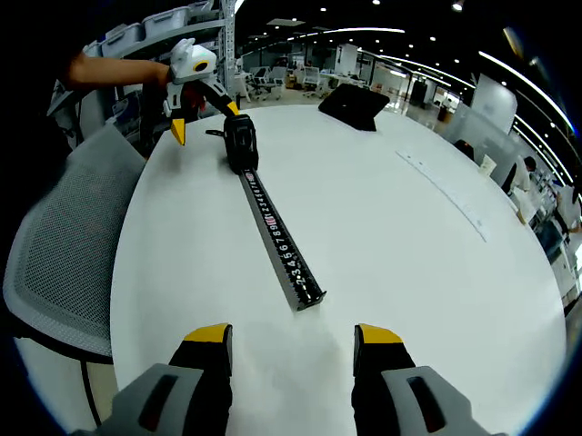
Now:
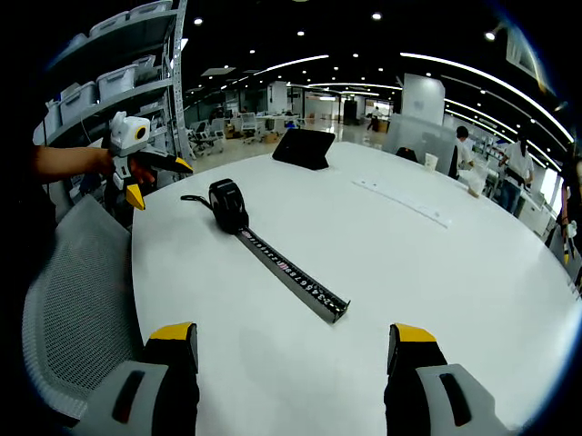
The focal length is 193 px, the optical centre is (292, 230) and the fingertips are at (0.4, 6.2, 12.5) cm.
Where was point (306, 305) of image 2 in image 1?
[277, 277]
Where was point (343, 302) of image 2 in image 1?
[319, 289]
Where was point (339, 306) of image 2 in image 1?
[312, 293]
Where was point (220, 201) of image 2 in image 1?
[229, 135]
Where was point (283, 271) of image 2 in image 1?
[267, 227]
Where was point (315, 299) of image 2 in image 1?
[286, 273]
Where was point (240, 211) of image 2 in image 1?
[251, 150]
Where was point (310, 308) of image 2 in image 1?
[280, 282]
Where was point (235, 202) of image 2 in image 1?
[243, 138]
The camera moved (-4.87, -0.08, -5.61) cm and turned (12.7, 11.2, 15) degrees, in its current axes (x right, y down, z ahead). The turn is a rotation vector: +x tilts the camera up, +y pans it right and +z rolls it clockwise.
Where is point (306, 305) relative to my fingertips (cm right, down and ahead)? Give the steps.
In image 1: (277, 277)
Lens distortion: small
Without the rotation = (277, 277) rotated by (-12.7, -11.2, -15) degrees = (256, 336)
Parallax in x = 256 - 306 = -50 px
Pixels from centre = 256 - 292 = -36 px
Depth = (focal length · move right - pixels from centre · move ahead) / parallax = (193 · (-4.87) - (-36) · (-5.61)) / (-50) = (-939.91 - 201.96) / (-50) = -1141.87 / (-50) = 22.8 cm
Right of the camera ≈ 1.8 cm
Down from the camera ≈ 9.3 cm
Offset = (right, down, depth) - fingertips = (1.8, 9.3, 22.8) - (0.4, 6.2, 12.5) = (1.4, 3.1, 10.3) cm
Would the fingertips close on that exact spot? no
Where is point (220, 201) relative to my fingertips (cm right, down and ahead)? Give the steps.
In image 1: (229, 135)
Lens distortion: too large to triangulate
Depth by eye ≈ 31.6 cm
Right of the camera ≈ -12.5 cm
Down from the camera ≈ -5.2 cm
Offset = (right, down, depth) - fingertips = (-12.5, -5.2, 31.6) - (0.4, 6.2, 12.5) = (-12.9, -11.4, 19.1) cm
Would the fingertips close on that exact spot? no
